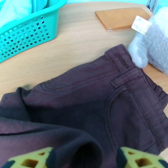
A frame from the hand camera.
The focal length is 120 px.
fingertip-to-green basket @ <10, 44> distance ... 25.0 cm.
